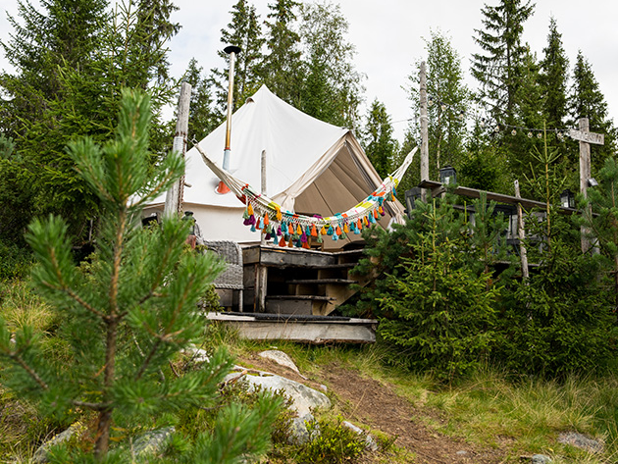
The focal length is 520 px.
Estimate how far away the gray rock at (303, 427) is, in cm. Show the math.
Opposite edges: (303, 412), (303, 444)
Actual span ≈ 17.1 cm
Span in pixels = 444 − 412 = 32 px
Depth = focal length × actual span / span in pixels = 520 × 17.1 / 32 = 277.9 cm
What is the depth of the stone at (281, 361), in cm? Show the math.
Opposite edges: (258, 353), (307, 378)
Actual span ≈ 45.1 cm
Span in pixels = √((307 − 258)² + (378 − 353)²) = 55 px
Depth = focal length × actual span / span in pixels = 520 × 45.1 / 55 = 426.4 cm
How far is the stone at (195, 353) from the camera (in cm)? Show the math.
Opposite edges: (187, 345), (208, 362)
Actual span ≈ 17.6 cm
Span in pixels = √((208 − 187)² + (362 − 345)²) = 27 px
Depth = focal length × actual span / span in pixels = 520 × 17.6 / 27 = 339.0 cm
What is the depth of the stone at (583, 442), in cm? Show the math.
Opposite edges: (559, 434), (603, 449)
Actual span ≈ 33.0 cm
Span in pixels = √((603 − 559)² + (449 − 434)²) = 46 px
Depth = focal length × actual span / span in pixels = 520 × 33.0 / 46 = 373.0 cm
